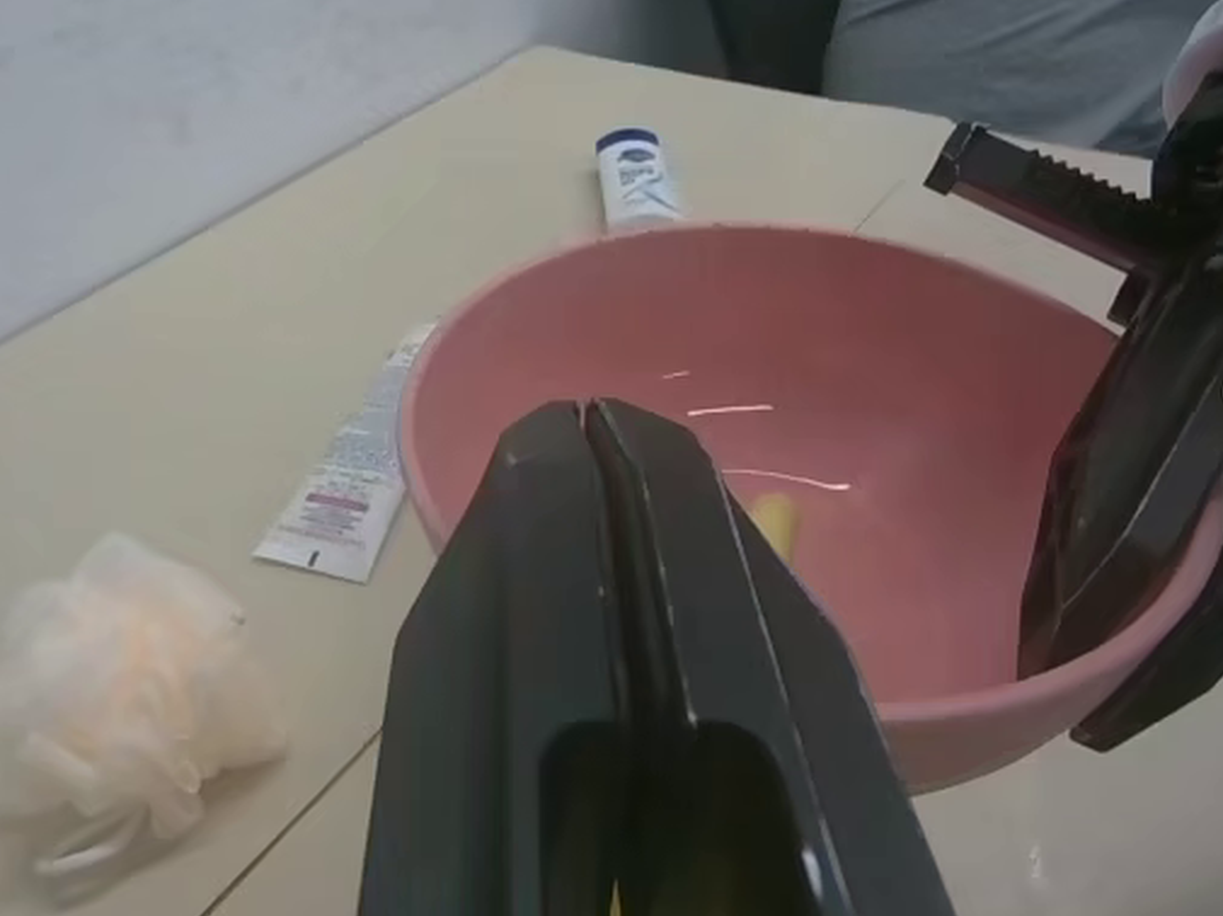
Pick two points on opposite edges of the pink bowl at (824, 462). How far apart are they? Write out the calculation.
Actual span ~ 12.6 cm
Edges: (488, 289), (1161, 636)
Span in the image = sqrt((1161 - 488)**2 + (636 - 289)**2) = 757 px
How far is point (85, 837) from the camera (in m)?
0.324
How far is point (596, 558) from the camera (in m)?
0.068
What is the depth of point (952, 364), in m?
0.210
